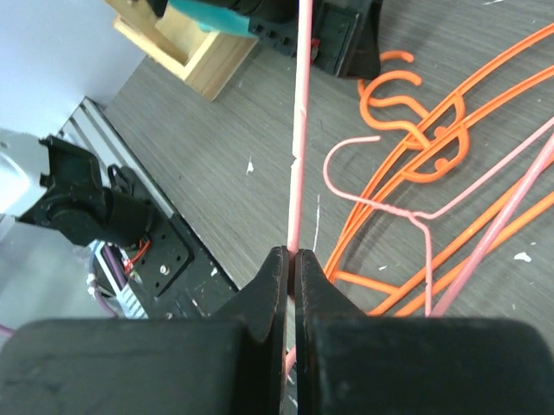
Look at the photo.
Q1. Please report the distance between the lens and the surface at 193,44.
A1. 53.5 centimeters

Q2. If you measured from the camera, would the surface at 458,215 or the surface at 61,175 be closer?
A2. the surface at 458,215

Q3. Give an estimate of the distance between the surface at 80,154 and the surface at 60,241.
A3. 24.6 centimeters

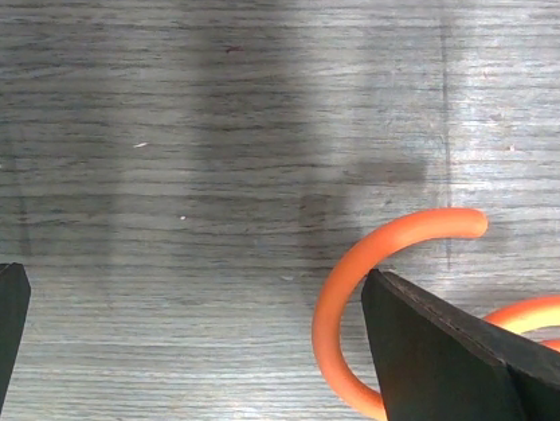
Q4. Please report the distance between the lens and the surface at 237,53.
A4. 13.7 centimeters

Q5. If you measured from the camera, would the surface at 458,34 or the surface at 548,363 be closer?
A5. the surface at 548,363

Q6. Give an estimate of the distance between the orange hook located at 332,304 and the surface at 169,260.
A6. 4.4 centimeters

